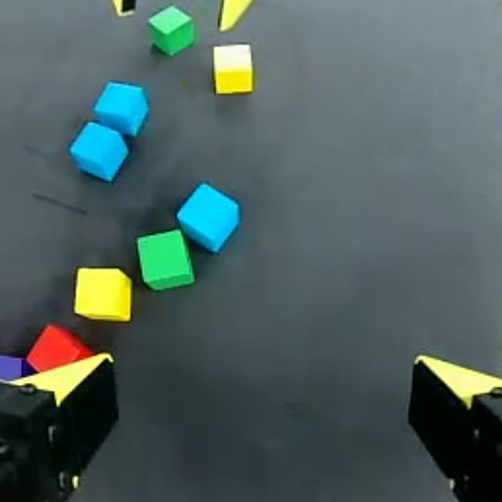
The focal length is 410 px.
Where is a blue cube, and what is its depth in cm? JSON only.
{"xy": [211, 215], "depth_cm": 26.7}
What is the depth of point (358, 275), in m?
0.286
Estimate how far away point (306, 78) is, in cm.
35.1
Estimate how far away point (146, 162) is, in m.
0.314
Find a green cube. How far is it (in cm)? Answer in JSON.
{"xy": [162, 251], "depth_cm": 25.7}
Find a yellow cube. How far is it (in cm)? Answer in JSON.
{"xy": [102, 290], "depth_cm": 24.5}
